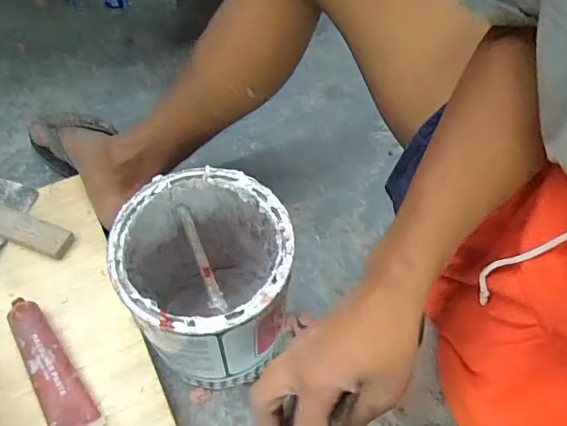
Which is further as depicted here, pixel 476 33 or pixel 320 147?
pixel 320 147

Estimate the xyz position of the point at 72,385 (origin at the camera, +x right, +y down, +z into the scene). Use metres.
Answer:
(-0.224, 0.182, 0.502)

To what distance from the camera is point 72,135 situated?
2.209 feet

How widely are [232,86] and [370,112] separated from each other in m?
0.35

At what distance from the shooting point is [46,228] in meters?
0.61

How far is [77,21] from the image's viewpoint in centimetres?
97.7

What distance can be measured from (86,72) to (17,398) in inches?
23.17

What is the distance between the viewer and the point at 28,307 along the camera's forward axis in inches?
21.13

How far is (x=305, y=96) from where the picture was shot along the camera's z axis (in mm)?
849

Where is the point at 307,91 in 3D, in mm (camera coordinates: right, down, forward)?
(41, -214, 859)

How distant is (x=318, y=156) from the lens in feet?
2.54

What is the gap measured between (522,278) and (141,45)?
94.3 cm

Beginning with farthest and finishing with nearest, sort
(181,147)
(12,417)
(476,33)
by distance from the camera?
(181,147)
(12,417)
(476,33)

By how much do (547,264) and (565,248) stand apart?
0.059ft

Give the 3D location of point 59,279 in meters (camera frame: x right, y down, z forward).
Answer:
(-0.280, 0.083, 0.590)

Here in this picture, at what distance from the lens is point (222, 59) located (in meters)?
0.51

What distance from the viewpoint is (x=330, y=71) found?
2.927 feet

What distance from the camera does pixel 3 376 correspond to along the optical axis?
52.5cm

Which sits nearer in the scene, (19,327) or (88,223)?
(19,327)

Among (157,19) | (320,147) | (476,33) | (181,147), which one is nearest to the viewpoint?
(476,33)

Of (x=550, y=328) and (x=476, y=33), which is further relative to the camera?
(x=476, y=33)

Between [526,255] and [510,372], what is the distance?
3.59 inches

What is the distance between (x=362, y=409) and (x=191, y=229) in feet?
0.88
